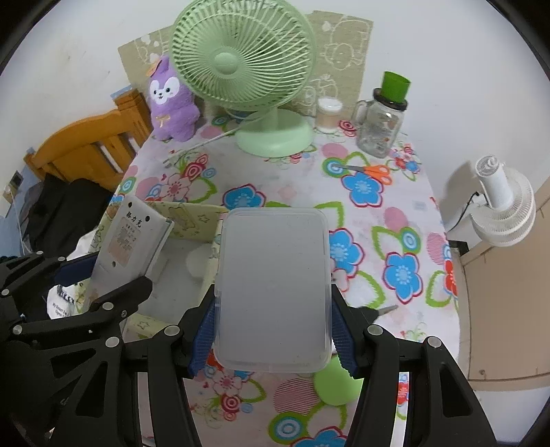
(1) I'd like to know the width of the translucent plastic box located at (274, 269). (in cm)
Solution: I'd say 5.5 cm.
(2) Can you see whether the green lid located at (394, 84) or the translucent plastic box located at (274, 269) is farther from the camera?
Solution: The farther one is the green lid.
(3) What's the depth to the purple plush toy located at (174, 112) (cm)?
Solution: The camera is 38.2 cm from the purple plush toy located at (174, 112).
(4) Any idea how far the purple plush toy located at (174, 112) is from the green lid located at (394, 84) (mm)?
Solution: Just about 452 mm.
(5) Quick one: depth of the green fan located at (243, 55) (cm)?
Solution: Estimated at 18.8 cm.
